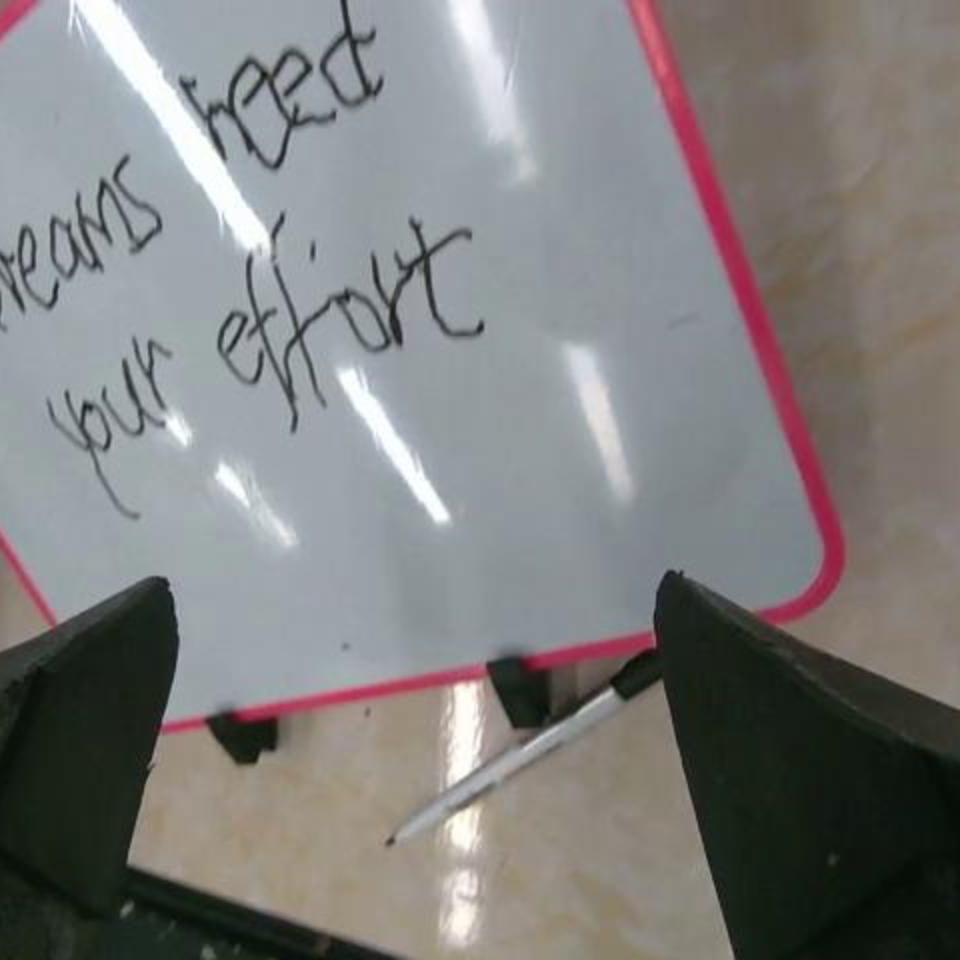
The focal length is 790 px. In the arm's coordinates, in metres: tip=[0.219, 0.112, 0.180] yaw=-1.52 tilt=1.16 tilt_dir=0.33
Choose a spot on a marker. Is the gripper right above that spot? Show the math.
Marker: pixel (643, 671)
Spot straight below the gripper: (639, 618)
Error right in the picture ≈ -0.009 m
Error up in the picture ≈ -0.018 m
Picture right, in the arm's axes = (cos(yaw), sin(yaw)) = (cos(-1.52), sin(-1.52)) = (0.051, -0.999)
Picture up, in the arm's axes = (-sin(yaw), cos(yaw)) = (0.999, 0.051)
Move = error right × picture right + error up × picture up = -0.009 × (0.051, -0.999) + (-0.018) × (0.999, 0.051) = (-0.018, 0.008) m
Target = tip + move = (0.219, 0.112) + (-0.018, 0.008) = (0.201, 0.120) m
Distance to move = √((-0.018)² + 0.008²) = 0.01970 m
Lined up (within 0.02 m)? 0.01970 < 0.02, so yes
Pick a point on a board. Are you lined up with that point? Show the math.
Board: pixel (335, 315)
Spot straight below the gripper: (639, 618)
Error right in the picture ≈ -0.074 m
Error up in the picture ≈ 0.097 m
Picture right, in the arm's axes = (cos(yaw), sin(yaw)) = (cos(-1.52), sin(-1.52)) = (0.051, -0.999)
Picture up, in the arm's axes = (-sin(yaw), cos(yaw)) = (0.999, 0.051)
Move = error right × picture right + error up × picture up = -0.074 × (0.051, -0.999) + 0.097 × (0.999, 0.051) = (0.093, 0.079) m
Target = tip + move = (0.219, 0.112) + (0.093, 0.079) = (0.312, 0.191) m
Distance to move = √(0.093² + 0.079²) = 0.122 m
Lined up (within 0.02 m)? 0.122 ≥ 0.02, so no
